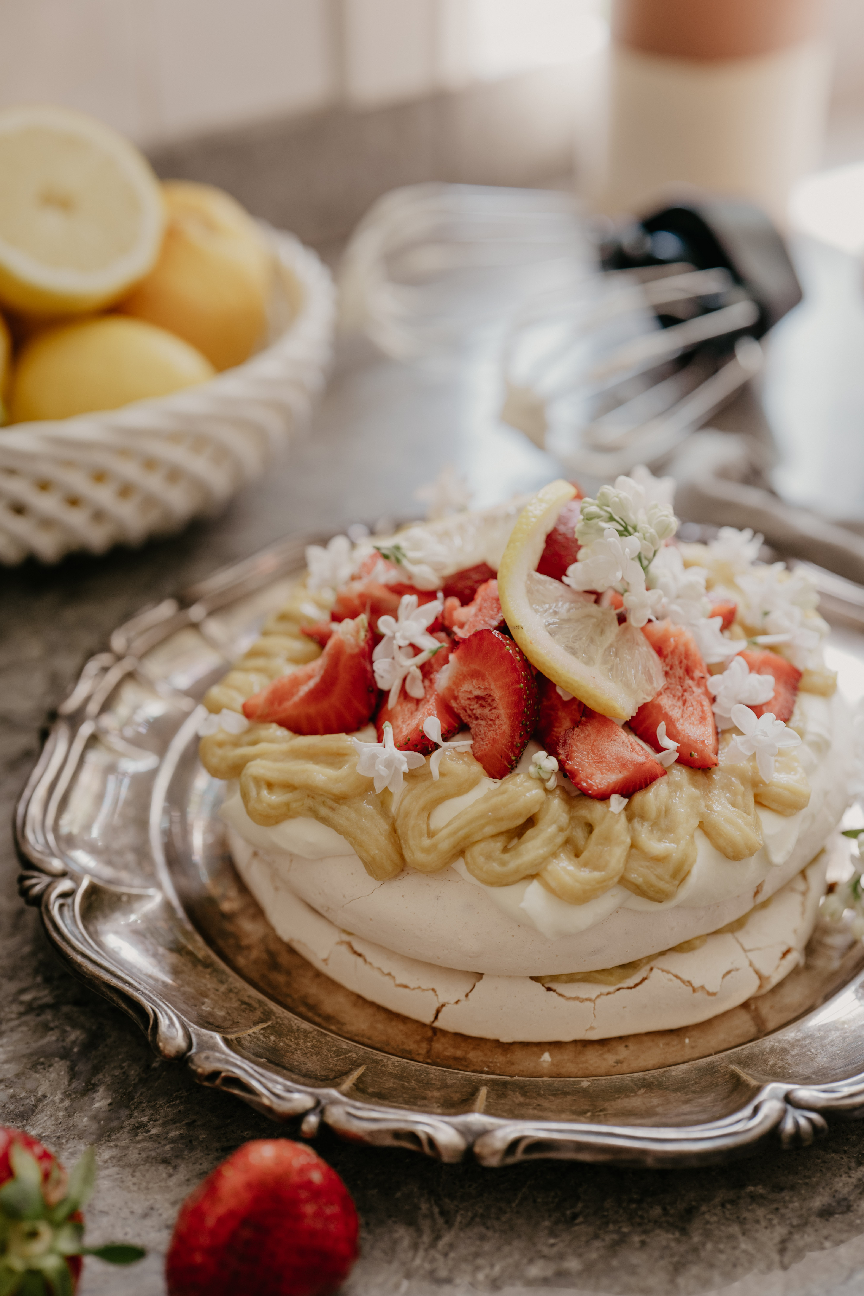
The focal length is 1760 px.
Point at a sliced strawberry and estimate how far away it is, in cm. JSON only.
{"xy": [492, 697], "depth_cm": 51.5}
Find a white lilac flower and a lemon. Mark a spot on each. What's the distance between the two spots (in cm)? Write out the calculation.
White lilac flower: pixel (626, 517), depth: about 51.6 cm
Lemon: pixel (570, 621), depth: about 51.9 cm
Difference in the image plane: about 3.4 cm
Depth difference = 51.9 - 51.6 = 0.3 cm
Distance = sqrt(difference in the image plane^2 + depth difference^2) = sqrt(3.4^2 + 0.3^2) = 3.4 cm
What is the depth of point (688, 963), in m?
0.53
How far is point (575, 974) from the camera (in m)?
0.52
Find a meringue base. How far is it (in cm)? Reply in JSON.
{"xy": [534, 999], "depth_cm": 51.9}
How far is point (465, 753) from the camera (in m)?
0.52
